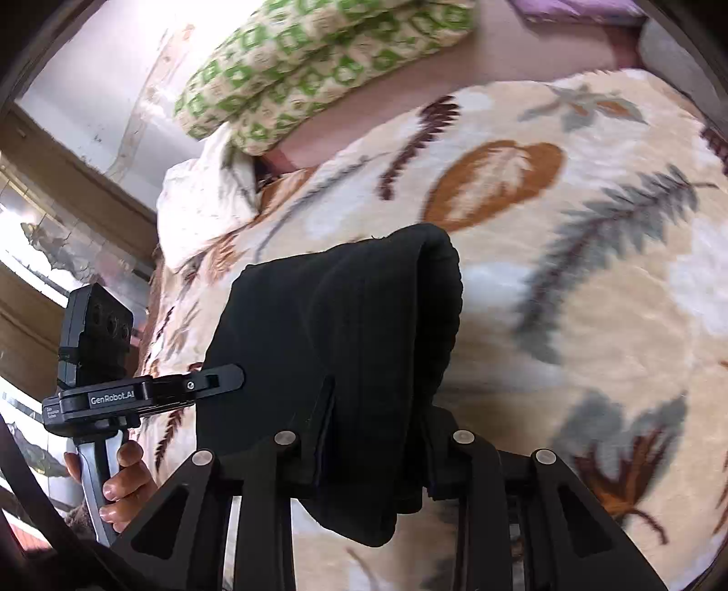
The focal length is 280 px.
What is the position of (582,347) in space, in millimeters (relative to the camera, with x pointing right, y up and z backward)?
(120, -20, -125)

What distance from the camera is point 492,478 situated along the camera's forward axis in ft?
0.191

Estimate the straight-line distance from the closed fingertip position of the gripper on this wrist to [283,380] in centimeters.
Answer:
5.9

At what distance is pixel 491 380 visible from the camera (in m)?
0.150

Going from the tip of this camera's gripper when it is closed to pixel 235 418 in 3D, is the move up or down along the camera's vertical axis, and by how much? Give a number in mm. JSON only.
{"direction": "down", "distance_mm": 35}

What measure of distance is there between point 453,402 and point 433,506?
0.066 meters

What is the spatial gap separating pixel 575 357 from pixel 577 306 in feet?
0.106

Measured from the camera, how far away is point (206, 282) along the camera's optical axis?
508mm

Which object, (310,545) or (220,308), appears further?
(220,308)

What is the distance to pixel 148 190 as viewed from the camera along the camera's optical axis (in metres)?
0.898

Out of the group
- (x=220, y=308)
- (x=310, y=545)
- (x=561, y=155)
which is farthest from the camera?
(x=220, y=308)

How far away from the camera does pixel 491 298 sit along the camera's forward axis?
174 mm

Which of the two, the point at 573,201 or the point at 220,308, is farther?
the point at 220,308

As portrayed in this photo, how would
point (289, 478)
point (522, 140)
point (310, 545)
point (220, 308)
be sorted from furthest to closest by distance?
point (220, 308) → point (522, 140) → point (310, 545) → point (289, 478)

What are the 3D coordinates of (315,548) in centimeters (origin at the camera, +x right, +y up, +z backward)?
(-4.1, -17.6, -14.9)

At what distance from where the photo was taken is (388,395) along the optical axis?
0.078 m

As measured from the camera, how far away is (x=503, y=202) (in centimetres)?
19.8

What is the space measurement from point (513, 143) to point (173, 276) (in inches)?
33.65

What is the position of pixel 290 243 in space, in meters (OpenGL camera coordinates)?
(-0.109, 0.093, -0.362)

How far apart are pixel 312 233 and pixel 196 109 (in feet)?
0.951

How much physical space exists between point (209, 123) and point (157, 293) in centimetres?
60.6

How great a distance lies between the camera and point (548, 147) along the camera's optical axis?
19.2 centimetres

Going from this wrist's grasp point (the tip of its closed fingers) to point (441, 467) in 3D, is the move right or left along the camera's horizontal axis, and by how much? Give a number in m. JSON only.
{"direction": "right", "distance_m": 0.018}

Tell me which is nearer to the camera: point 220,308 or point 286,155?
point 220,308

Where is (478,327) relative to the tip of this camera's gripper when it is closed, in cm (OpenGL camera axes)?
(6.8, 2.6, -4.1)

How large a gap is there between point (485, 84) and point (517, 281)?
1.080 feet

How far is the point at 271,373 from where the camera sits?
165 millimetres
